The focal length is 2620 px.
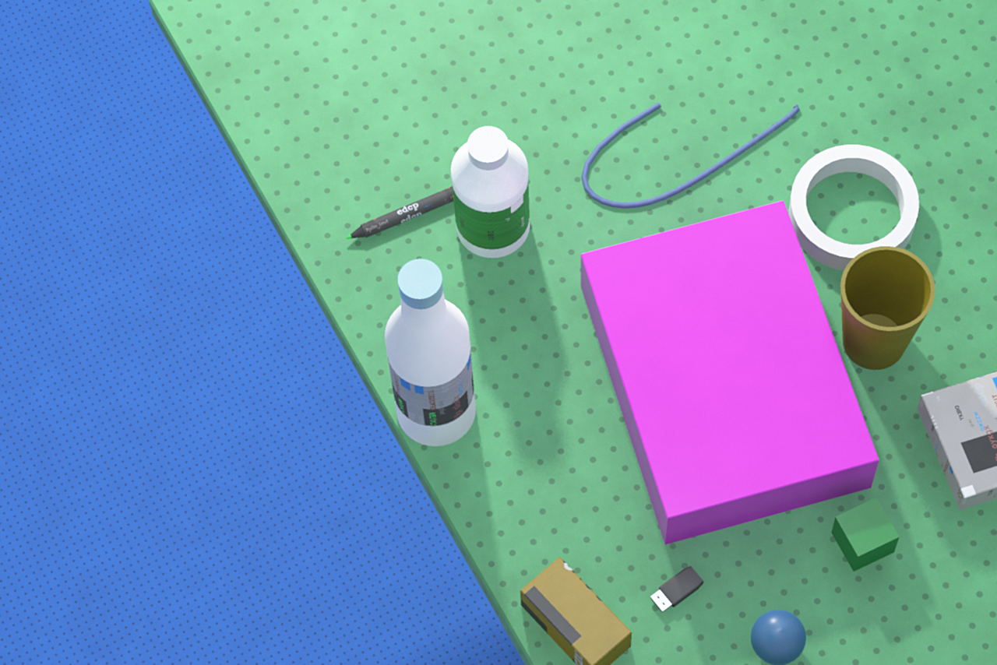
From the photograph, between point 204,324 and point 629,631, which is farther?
point 204,324

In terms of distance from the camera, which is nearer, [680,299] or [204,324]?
[680,299]

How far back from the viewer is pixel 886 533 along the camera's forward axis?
74.67 inches

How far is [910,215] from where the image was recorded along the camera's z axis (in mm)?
2013

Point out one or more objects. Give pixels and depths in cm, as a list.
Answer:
- box [727, 372]: 192.6 cm
- plug [677, 589]: 191.2 cm

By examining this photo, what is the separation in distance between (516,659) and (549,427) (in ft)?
2.514

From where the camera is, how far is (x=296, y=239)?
2045mm

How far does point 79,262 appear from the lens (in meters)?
2.893

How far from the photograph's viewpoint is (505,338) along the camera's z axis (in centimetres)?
200.6

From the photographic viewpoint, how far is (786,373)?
1925 mm

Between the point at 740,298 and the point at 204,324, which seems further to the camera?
the point at 204,324

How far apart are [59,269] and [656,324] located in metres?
1.124

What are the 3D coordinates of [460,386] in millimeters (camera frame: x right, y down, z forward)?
(-27, 39, 1891)

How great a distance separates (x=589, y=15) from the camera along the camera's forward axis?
2.122 meters

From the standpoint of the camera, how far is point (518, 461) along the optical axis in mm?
1964

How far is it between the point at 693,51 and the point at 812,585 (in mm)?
458

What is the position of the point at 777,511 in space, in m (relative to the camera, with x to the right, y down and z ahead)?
(0.207, 0.133, 1.936)

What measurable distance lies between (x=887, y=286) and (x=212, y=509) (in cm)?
102.6
